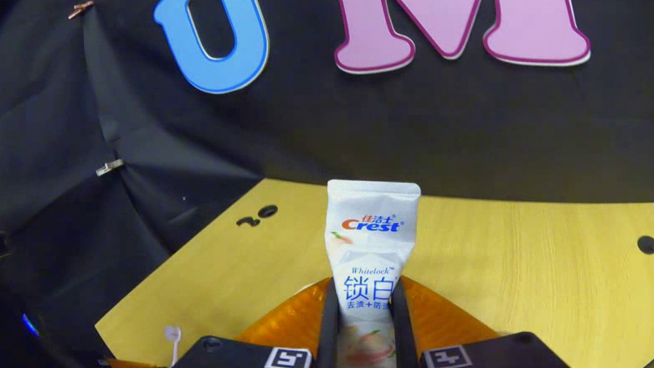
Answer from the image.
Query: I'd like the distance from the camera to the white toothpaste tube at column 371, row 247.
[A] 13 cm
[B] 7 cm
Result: [A] 13 cm
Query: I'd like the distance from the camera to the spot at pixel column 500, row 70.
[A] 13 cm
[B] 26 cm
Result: [B] 26 cm
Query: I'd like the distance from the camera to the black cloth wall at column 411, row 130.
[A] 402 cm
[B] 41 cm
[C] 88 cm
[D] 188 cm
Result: [B] 41 cm
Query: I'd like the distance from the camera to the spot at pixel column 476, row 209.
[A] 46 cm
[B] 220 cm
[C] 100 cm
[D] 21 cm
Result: [A] 46 cm
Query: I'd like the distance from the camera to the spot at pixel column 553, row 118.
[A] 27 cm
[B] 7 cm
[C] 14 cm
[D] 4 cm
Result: [A] 27 cm
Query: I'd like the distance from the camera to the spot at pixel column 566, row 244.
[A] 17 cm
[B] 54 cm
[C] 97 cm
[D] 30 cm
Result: [D] 30 cm
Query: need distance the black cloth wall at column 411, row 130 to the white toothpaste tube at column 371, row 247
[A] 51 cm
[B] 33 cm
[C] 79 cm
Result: [B] 33 cm
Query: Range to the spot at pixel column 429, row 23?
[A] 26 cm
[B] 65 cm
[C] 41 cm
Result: [A] 26 cm
